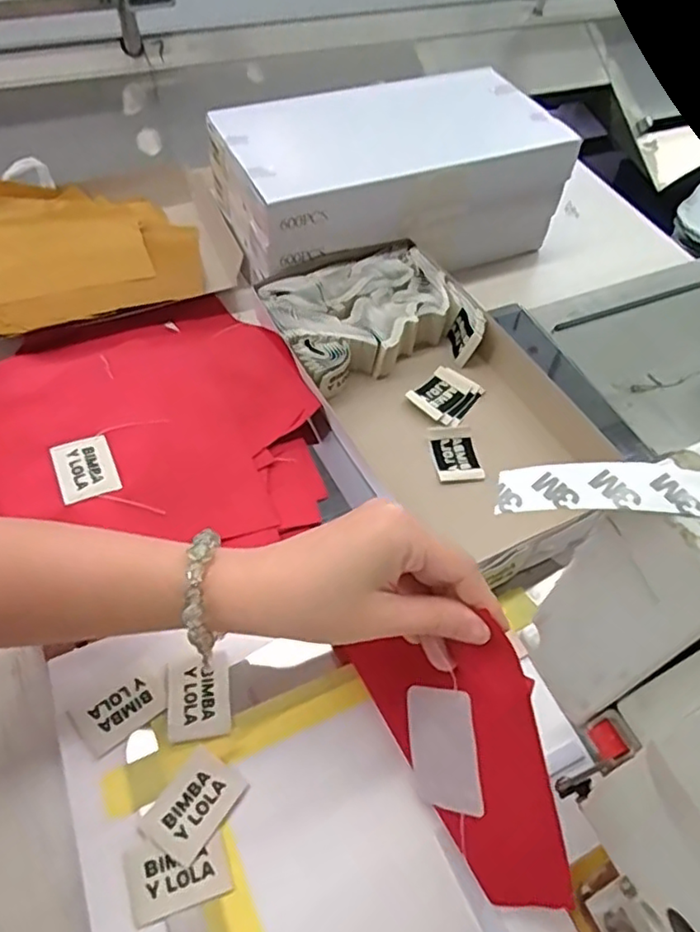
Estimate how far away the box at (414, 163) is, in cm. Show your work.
Edges: (219, 205), (580, 150)
True size ≈ 36.6 cm
Apparent size = √((580 − 219)² + (205 − 150)²) = 365 px
Focal length ≈ 630 px
Distance = focal length × true size / apparent size = 630 × 36.6 / 365 = 63.2 cm
